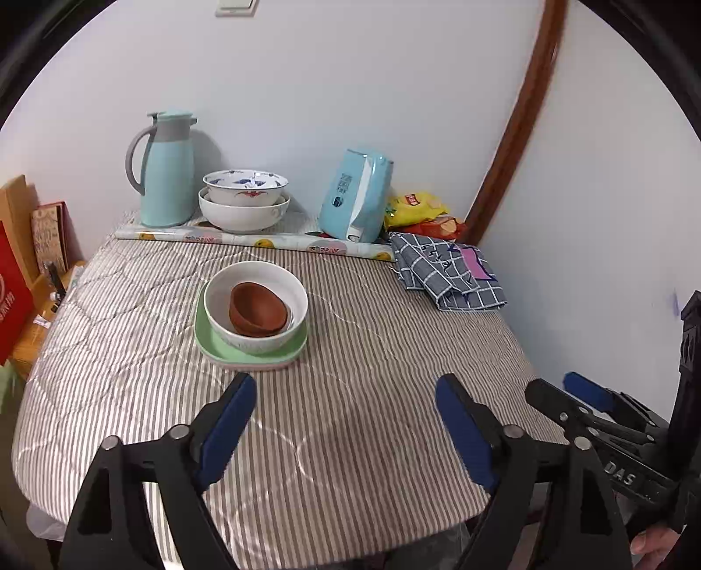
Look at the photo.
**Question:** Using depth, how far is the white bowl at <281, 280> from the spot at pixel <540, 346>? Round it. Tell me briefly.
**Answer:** Best guess: 64 centimetres.

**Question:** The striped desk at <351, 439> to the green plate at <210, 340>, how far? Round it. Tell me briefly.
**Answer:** About 20 centimetres.

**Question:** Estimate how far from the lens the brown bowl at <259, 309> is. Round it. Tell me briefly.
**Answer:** Roughly 31 centimetres.

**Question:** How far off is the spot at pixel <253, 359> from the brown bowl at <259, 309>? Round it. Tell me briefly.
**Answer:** Close to 6 centimetres.

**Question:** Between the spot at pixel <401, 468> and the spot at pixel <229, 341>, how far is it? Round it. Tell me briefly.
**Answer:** Looks like 24 centimetres.

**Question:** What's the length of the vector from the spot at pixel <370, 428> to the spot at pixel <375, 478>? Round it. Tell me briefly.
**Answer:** ~6 centimetres

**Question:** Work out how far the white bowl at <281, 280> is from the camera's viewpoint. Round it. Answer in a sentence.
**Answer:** The white bowl at <281, 280> sits about 33 centimetres away.

